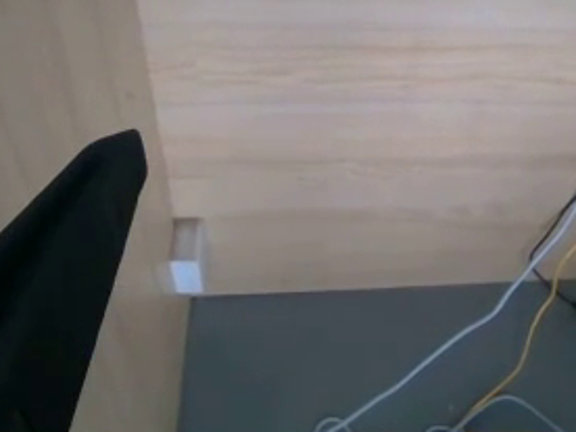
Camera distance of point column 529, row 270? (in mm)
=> 1202
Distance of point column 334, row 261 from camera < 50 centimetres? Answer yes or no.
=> No.
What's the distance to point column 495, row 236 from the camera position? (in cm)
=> 114.2
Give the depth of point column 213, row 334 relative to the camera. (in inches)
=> 46.3
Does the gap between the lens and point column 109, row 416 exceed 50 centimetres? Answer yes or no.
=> Yes.
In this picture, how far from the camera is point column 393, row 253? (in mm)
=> 1163
